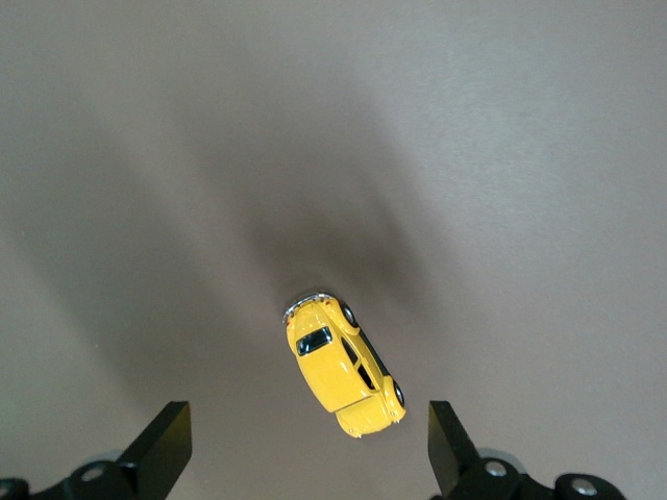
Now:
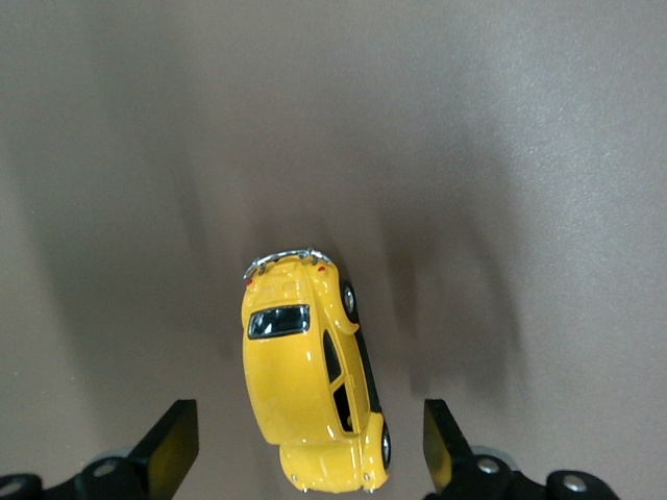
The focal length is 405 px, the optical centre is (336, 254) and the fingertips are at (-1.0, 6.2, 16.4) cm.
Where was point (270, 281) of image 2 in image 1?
[300, 320]
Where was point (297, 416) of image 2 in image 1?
[341, 391]
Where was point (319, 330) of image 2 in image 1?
[338, 338]
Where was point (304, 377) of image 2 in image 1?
[338, 368]
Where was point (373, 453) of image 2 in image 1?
[392, 399]
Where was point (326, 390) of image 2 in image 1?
[353, 370]
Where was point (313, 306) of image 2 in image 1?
[330, 326]
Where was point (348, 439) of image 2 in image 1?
[374, 393]
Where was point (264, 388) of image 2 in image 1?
[317, 382]
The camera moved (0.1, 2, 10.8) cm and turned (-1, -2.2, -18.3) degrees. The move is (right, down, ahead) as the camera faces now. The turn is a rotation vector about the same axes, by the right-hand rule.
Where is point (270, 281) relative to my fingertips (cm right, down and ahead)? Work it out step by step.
In image 1: (300, 320)
Lens distortion: small
Corrected for the turn = (300, 320) rotated by (1, 2.2, 18.3) degrees = (298, 301)
Parallax in x = 298 - 270 = 28 px
Pixels from centre = 298 - 336 = -38 px
Depth = (focal length × move right - pixels from centre × move ahead) / parallax = (405 × 0.1 - (-38) × 10.8) / 28 = (40.5 - (-410.4)) / 28 = 450.9 / 28 = 16.1 cm
Right of the camera = (x - centre x) × depth / focal length = (270 - 336) × 16.1 / 405 = -2.6 cm
Down from the camera = (y - centre y) × depth / focal length = (281 - 254) × 16.1 / 405 = 1.1 cm
From the fingertips = (right, down, depth) - fingertips = (-2.6, 1.1, 16.1) - (-1.0, 6.2, 16.4) = (-1.6, -5.1, -0.3) cm
Is that point where the fingertips would close? no
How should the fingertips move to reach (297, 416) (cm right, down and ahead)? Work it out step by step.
In image 1: (341, 391)
Lens distortion: small
Corrected for the turn = (341, 391) rotated by (1, 2.2, 18.3) degrees = (314, 380)
Parallax in y = 380 - 416 = -36 px
Pixels from centre = 380 - 254 = 126 px
Depth = (focal length × move down - pixels from centre × move ahead) / parallax = (405 × 2 - 126 × 10.8) / (-36) = (810 - 1360.8) / (-36) = -550.8 / (-36) = 15.3 cm
Right of the camera = (x - centre x) × depth / focal length = (297 - 336) × 15.3 / 405 = -1.5 cm
Down from the camera = (y - centre y) × depth / focal length = (416 - 254) × 15.3 / 405 = 6.1 cm
From the fingertips = (right, down, depth) - fingertips = (-1.5, 6.1, 15.3) - (-1.0, 6.2, 16.4) = (-0.5, -0.1, -1.1) cm
Is that point where the fingertips would close? yes
